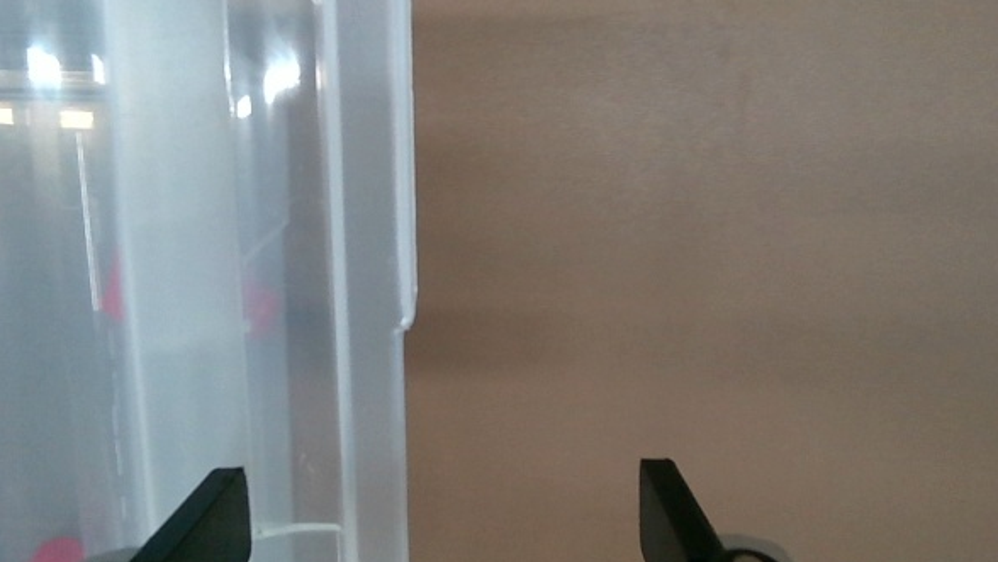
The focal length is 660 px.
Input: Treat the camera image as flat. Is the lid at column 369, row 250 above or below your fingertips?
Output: Above.
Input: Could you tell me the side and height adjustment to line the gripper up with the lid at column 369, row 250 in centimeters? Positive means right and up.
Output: -4.4, 3.5
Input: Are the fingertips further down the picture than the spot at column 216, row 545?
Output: No.
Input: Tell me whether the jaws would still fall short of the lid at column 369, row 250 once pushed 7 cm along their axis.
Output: Yes.
